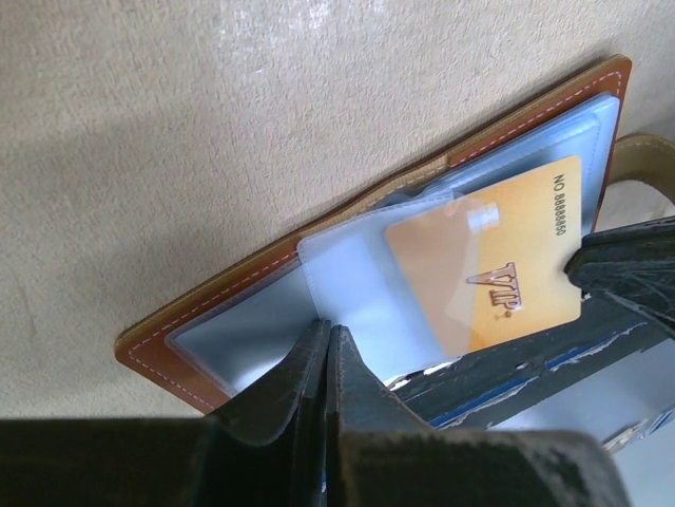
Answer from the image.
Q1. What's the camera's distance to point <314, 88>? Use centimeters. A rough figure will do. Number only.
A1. 10

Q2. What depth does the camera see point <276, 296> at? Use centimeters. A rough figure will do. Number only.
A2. 13

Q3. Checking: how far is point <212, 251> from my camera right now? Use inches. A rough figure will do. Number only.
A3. 4

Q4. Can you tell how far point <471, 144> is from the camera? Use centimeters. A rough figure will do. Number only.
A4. 12

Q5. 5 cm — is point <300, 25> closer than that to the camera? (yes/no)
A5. no

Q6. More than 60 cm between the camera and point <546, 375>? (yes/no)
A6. no

